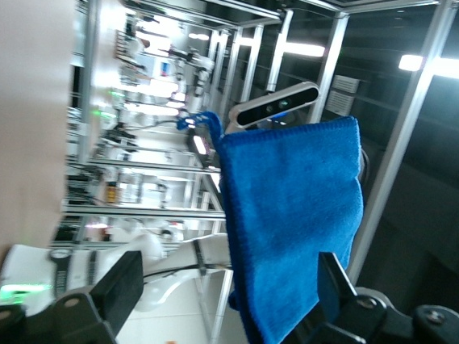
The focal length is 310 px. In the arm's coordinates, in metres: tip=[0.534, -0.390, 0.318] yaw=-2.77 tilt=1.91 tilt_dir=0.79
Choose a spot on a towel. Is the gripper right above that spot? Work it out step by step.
Towel: at (291, 188)
Going straight down, the gripper lands at: (230, 271)
Error right in the image ≈ 0.002 m
Error up in the image ≈ -0.046 m (as if seen from straight overhead; perspective puts the point's pixel above the landing spot)
Image right, in the arm's axes = (cos(yaw), sin(yaw)) = (cos(-2.77), sin(-2.77)) = (-0.932, -0.363)
Image up, in the arm's axes = (-sin(yaw), cos(yaw)) = (0.363, -0.932)
Move = error right · image right + error up · image up = 0.002 · (-0.932, -0.363) + (-0.046) · (0.363, -0.932) = (-0.019, 0.042) m
New position = tip + move = (0.534, -0.390) + (-0.019, 0.042) = (0.515, -0.348) m
Distance to move = √((-0.019)² + 0.042²) = 0.046 m
Lined up (within 0.02 m)? 0.046 ≥ 0.02, so no
